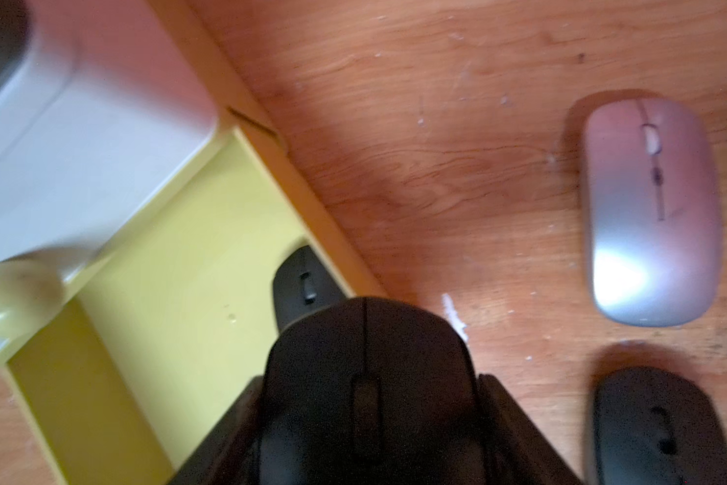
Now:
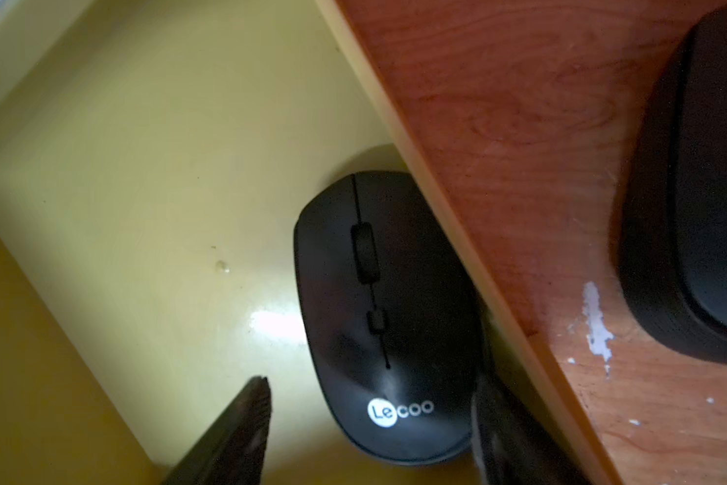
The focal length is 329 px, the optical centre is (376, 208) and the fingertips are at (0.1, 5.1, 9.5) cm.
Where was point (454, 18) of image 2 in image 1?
[349, 161]
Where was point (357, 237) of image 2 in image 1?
[304, 280]
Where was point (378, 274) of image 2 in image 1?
[315, 299]
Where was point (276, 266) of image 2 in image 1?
[262, 309]
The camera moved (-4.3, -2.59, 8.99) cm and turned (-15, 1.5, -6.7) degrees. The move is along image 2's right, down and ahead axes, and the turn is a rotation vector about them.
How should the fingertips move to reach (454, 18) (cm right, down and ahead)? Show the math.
In image 1: (349, 161)
Lens distortion: small
Corrected for the turn = (349, 161) rotated by (15, -1.5, 6.7) degrees = (349, 64)
Disparity in x = 349 - 454 = -105 px
Pixels from centre = 349 - 376 = -27 px
Depth = (focal length · move right - pixels from centre · move ahead) / disparity = (329 · (-4.3) - (-27) · 8.99) / (-105) = (-1414.7 - (-242.73)) / (-105) = -1171.97 / (-105) = 11.2 cm
Right of the camera ≈ 2.6 cm
Down from the camera ≈ -6.1 cm
Offset = (right, down, depth) - fingertips = (2.6, -6.1, 11.2) - (0.1, 5.1, 9.5) = (2.5, -11.2, 1.7) cm
Is that point where the fingertips would close? no
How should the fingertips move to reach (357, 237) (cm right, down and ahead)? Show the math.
In image 1: (304, 280)
Lens distortion: small
Corrected for the turn = (304, 280) rotated by (15, -1.5, 6.7) degrees = (294, 184)
Disparity in x = 294 - 357 = -63 px
Pixels from centre = 294 - 376 = -82 px
Depth = (focal length · move right - pixels from centre · move ahead) / disparity = (329 · (-4.3) - (-82) · 8.99) / (-63) = (-1414.7 - (-737.18)) / (-63) = -677.52 / (-63) = 10.8 cm
Right of the camera = (x - centre x) · depth / focal length = (357 - 376) · 10.8 / 329 = -0.6 cm
Down from the camera = (y - centre y) · depth / focal length = (237 - 208) · 10.8 / 329 = 1.0 cm
Offset = (right, down, depth) - fingertips = (-0.6, 1.0, 10.8) - (0.1, 5.1, 9.5) = (-0.7, -4.1, 1.3) cm
Is that point where the fingertips would close? no
